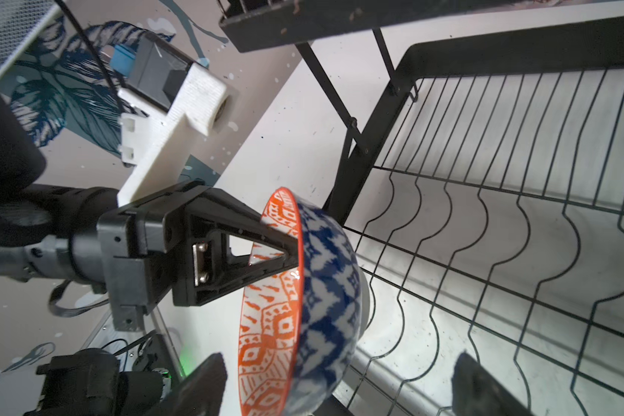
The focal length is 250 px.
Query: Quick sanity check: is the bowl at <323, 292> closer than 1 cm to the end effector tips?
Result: no
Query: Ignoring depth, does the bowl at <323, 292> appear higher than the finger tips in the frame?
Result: yes
